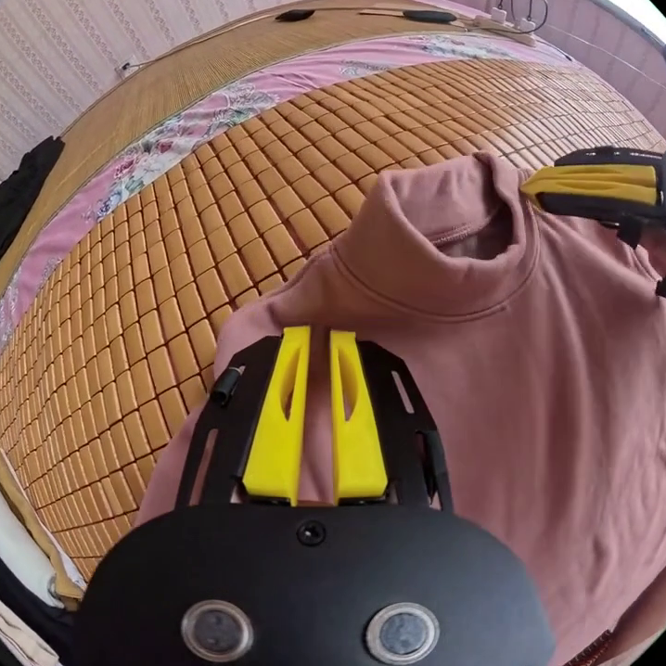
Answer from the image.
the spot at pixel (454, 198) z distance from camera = 15.6 centimeters.
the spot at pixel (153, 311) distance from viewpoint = 19.9 centimeters.
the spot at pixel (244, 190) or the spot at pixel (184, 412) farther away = The spot at pixel (244, 190).
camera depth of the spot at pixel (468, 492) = 13.8 centimeters.
